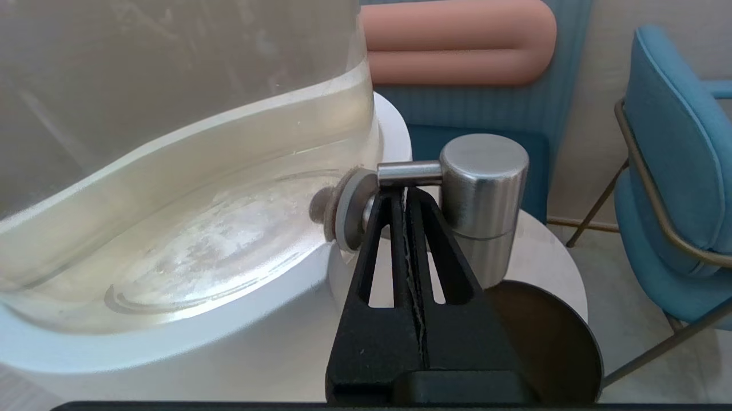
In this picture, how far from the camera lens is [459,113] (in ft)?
3.635

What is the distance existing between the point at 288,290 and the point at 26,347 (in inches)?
3.53

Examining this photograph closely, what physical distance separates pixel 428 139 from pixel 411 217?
1102 mm

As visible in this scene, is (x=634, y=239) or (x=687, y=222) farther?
(x=634, y=239)

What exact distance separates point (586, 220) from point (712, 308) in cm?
56.7

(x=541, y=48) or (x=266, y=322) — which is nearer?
(x=266, y=322)

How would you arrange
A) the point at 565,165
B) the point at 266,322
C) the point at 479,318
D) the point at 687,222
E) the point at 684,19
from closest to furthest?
1. the point at 479,318
2. the point at 266,322
3. the point at 687,222
4. the point at 684,19
5. the point at 565,165

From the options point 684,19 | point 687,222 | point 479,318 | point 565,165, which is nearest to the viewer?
point 479,318

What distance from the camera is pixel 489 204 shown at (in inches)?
4.90

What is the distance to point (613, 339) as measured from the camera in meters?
0.998

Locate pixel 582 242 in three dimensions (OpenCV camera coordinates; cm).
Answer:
(72.4, 10.7, 123.8)

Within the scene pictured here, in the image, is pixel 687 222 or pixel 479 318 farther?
pixel 687 222

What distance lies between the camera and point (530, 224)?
451mm

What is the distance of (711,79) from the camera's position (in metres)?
0.864

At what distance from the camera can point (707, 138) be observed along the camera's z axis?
48.5cm

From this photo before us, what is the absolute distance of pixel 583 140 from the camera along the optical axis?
1.059m

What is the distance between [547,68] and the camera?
0.933 m

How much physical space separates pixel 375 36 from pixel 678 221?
0.798 meters

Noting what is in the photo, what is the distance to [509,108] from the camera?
1.043 meters

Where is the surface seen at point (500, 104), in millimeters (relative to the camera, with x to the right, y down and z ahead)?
(378, -299, 1043)

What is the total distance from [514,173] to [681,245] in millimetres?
635

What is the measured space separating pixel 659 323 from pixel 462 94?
32.78 inches

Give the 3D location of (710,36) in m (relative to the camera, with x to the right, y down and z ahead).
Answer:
(0.758, -0.384, 0.813)
